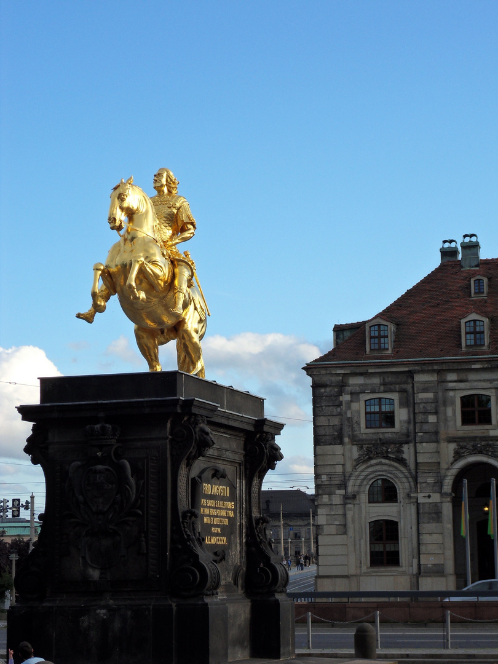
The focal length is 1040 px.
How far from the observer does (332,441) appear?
2024 inches

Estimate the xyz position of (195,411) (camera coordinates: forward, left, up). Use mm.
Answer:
(12797, 662, -980)

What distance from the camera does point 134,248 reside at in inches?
566

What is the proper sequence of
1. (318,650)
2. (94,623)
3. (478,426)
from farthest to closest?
(478,426) → (318,650) → (94,623)

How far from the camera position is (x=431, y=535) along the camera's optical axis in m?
49.5

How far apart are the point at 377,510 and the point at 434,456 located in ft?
12.4

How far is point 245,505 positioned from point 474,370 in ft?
121

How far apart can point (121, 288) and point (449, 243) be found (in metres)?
45.4

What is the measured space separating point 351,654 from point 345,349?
31.7 metres

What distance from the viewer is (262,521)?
14.9 m

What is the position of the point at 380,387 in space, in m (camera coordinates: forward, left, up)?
(51.06, -6.48, -2.73)

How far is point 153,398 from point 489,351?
39438mm

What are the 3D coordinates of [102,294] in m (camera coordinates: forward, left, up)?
(14.45, 2.04, 0.52)

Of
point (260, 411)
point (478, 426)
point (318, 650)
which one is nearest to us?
point (260, 411)

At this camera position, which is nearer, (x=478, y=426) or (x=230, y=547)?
(x=230, y=547)

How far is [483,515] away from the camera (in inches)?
2114

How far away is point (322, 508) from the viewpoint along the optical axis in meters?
51.0

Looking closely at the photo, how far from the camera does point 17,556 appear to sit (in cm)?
5556

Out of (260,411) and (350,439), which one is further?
(350,439)

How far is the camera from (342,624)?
114 feet

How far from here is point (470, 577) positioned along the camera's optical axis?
50.4 m

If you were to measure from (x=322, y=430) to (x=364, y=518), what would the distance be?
4764 millimetres
